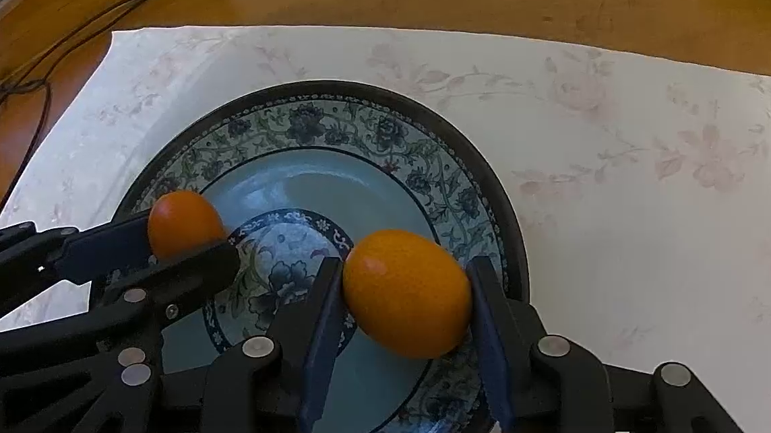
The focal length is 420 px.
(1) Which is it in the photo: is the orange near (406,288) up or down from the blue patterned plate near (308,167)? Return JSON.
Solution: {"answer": "down"}
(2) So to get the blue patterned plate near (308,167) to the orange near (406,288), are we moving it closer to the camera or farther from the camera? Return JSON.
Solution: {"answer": "closer"}
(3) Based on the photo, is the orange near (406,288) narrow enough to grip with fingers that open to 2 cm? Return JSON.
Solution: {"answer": false}
